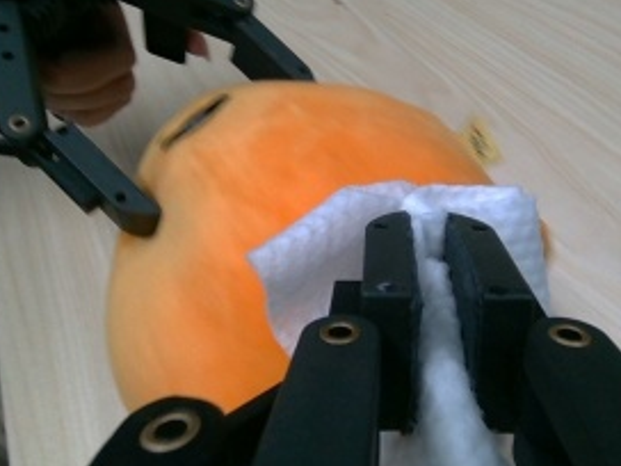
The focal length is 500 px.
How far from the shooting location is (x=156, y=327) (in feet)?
0.462

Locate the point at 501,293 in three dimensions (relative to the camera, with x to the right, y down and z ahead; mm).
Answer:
(29, 9, 73)

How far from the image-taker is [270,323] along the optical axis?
0.360ft

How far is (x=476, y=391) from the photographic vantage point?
0.077 m

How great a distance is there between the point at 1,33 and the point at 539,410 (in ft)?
0.587

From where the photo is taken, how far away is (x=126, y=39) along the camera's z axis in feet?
0.726

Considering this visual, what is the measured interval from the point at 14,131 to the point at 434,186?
0.120 metres

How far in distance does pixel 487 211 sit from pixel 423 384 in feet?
0.166

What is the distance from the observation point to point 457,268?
91 mm

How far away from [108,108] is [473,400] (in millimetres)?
217

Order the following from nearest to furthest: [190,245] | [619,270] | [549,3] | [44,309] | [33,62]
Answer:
[190,245] → [33,62] → [619,270] → [44,309] → [549,3]

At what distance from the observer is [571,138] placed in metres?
0.235

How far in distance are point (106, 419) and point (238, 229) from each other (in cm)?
11.4

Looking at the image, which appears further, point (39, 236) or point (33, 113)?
point (39, 236)

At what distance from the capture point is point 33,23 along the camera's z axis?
0.566ft

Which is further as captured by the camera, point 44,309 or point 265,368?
point 44,309

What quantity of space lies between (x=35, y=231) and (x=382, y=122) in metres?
0.209

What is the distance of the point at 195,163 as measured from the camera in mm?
153

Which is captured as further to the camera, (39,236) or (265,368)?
(39,236)

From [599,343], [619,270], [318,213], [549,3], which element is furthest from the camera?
[549,3]

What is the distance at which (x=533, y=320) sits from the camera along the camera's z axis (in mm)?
71

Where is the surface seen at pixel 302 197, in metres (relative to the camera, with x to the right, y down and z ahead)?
(-0.002, -0.010, 0.136)

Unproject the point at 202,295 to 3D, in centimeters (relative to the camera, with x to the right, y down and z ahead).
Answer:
(-2.8, 1.7, 13.7)
